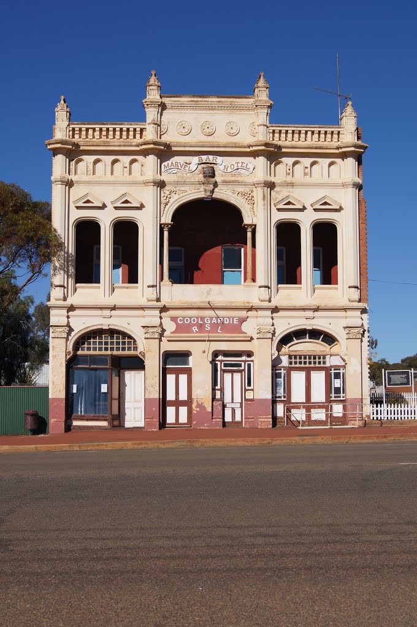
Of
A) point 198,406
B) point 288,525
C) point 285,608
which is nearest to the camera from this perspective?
point 285,608

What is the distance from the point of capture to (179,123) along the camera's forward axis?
2719 cm

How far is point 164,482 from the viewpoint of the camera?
12062 mm

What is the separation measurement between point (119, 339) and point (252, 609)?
69.2ft

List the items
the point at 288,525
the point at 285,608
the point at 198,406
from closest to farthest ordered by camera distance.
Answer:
the point at 285,608 → the point at 288,525 → the point at 198,406

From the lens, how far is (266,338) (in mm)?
26359

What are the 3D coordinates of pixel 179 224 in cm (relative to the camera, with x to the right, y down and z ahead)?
(-113, -346, 2820)

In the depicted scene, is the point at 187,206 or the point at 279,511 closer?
the point at 279,511

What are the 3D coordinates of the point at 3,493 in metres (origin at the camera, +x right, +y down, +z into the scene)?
(-3.15, 2.78, 11.20)

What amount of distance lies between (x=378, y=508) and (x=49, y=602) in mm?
5037

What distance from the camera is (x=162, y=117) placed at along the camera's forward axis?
27125mm

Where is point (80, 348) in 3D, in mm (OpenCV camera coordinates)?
(-4667, 1265, 26578)

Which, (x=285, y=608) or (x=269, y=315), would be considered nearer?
(x=285, y=608)

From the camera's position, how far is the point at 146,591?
247 inches

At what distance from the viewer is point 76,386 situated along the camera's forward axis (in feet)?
87.0

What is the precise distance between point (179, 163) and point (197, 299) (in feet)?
16.9

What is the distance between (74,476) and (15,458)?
5.38 meters

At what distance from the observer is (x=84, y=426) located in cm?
2641

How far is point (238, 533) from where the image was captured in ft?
27.2

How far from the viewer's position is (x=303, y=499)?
1023 cm

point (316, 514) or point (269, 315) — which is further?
point (269, 315)

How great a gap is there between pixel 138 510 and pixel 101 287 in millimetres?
17358

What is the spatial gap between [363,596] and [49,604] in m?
2.63
